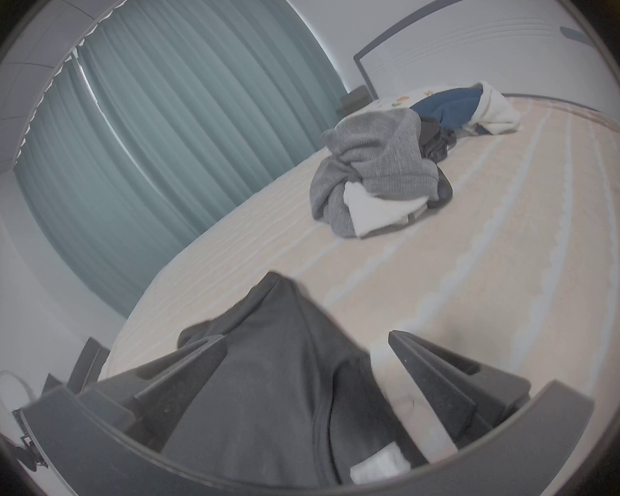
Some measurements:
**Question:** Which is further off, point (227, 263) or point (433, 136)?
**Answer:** Point (227, 263)

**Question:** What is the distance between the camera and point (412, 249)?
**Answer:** 0.176 meters

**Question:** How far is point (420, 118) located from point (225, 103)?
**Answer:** 1.341 meters

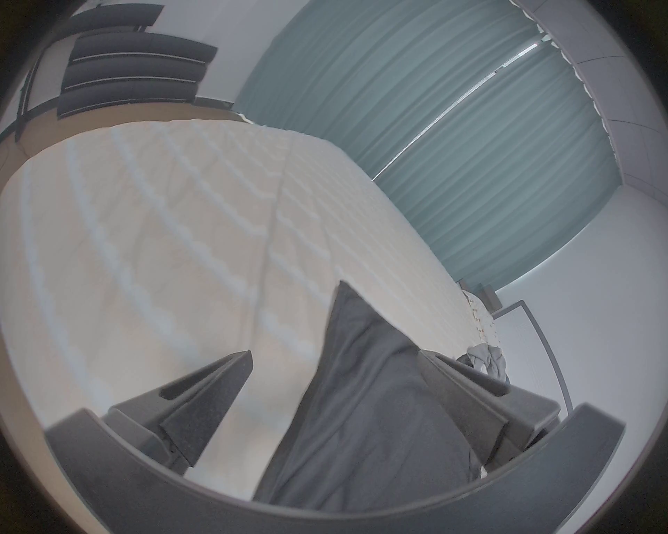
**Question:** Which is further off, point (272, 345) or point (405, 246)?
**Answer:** Point (405, 246)

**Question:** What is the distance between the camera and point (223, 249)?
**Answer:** 0.183 meters

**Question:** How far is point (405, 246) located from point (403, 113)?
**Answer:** 1.203 meters

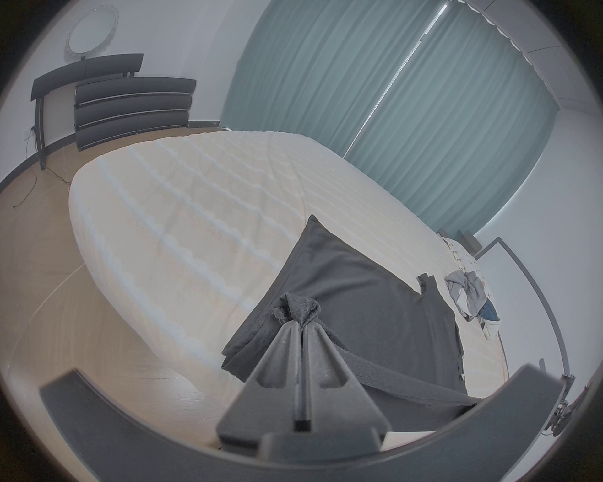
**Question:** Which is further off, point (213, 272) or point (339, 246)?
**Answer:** Point (339, 246)

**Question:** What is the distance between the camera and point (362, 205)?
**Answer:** 0.599 meters

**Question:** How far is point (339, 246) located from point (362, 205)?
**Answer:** 0.342 meters

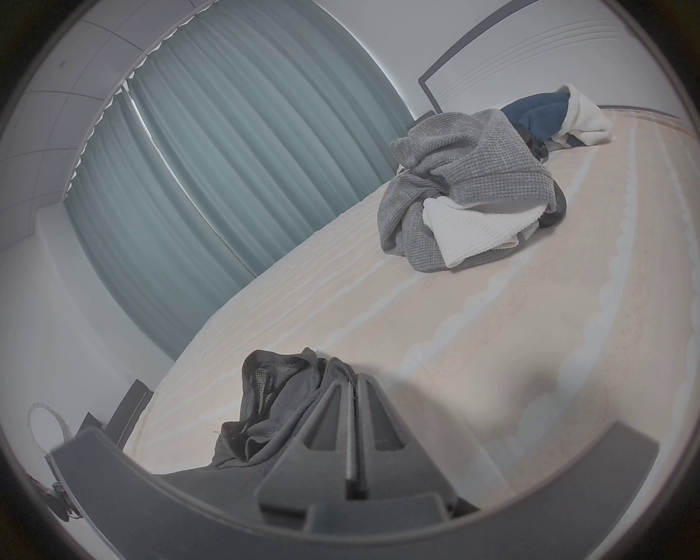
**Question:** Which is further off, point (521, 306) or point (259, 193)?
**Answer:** Point (259, 193)

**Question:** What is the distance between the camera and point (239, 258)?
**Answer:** 1.333 meters

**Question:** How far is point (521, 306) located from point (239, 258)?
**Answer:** 1.575 meters

